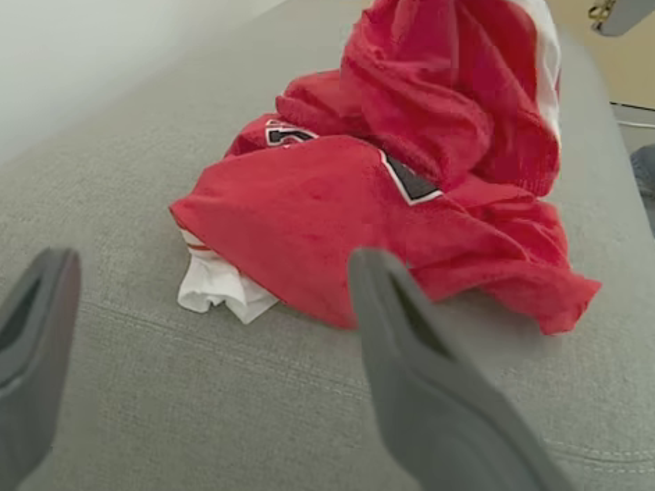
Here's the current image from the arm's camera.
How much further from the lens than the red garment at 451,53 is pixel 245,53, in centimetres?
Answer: Roughly 43.2 cm.
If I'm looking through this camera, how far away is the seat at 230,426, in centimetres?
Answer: The depth is 41.6 cm.
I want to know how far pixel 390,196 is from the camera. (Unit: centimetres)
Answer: It's about 38.8 cm away.
